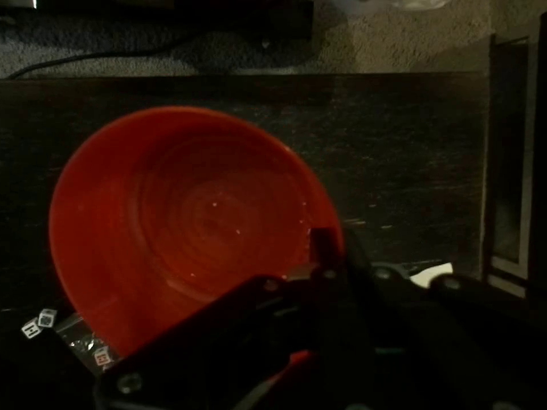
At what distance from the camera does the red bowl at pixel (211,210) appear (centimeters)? Looks like 20.7 centimeters.
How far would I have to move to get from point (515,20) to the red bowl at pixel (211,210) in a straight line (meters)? Looks like 1.123 meters.
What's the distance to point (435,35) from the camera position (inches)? 39.3 inches, roughly.
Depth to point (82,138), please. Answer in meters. 0.487 meters or so.
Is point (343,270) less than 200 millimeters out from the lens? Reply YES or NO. YES.
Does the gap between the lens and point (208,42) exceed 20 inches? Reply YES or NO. YES.
